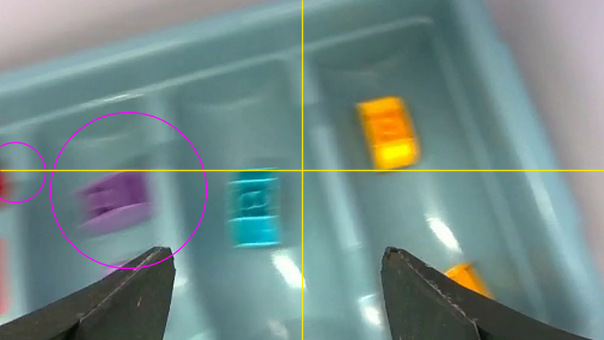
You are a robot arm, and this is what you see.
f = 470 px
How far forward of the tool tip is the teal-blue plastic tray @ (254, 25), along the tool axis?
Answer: ~0.249 metres
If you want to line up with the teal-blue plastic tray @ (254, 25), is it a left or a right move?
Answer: left
